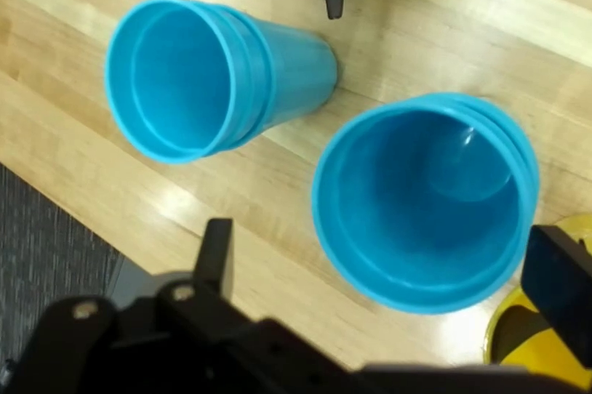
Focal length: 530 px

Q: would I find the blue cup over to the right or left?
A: right
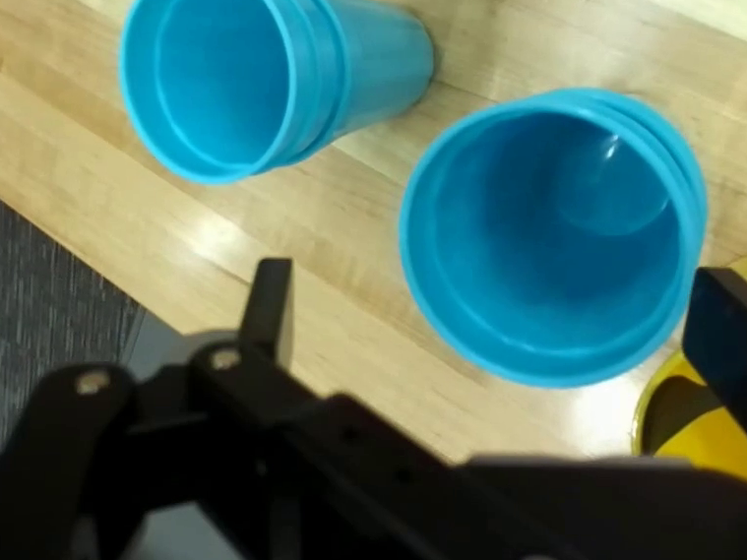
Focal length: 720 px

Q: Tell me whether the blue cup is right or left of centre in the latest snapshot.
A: right
